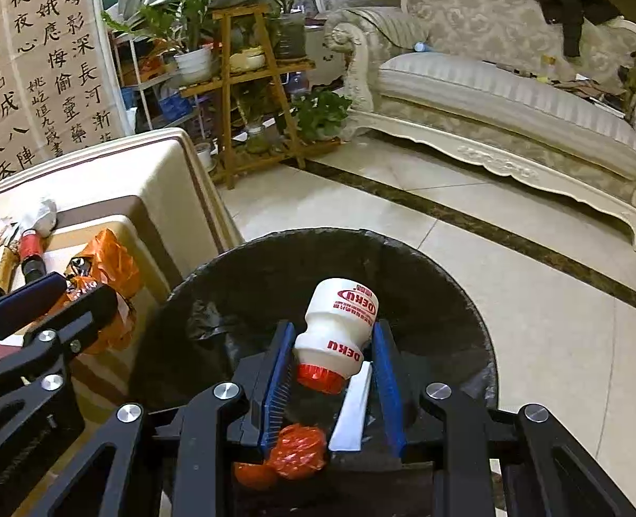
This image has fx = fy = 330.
> Depth of the red cap seen at 321,378 from the viewer (centimeters)? Round it.
10 centimeters
> When you look at this picture and think about how far things are from the camera, which would you say is nearer, the black-lined trash bin seen at 439,278 or pixel 166,132?
the black-lined trash bin seen at 439,278
> quick q: pixel 328,134 under 87 centimeters from the cam?
no
